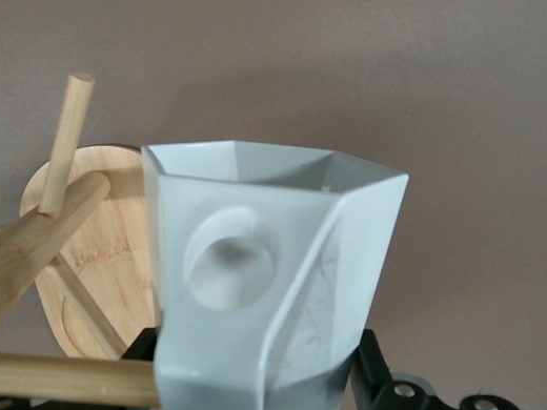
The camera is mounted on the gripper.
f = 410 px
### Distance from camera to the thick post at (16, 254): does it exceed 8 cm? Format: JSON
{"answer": true}

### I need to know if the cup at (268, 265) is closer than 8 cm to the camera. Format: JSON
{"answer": false}

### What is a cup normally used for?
Holding drinks

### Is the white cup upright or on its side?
The white cup is upright.

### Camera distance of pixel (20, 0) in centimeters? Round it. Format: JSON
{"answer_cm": 30}

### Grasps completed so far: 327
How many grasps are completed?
327 grasps

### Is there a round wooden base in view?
Yes, there is.

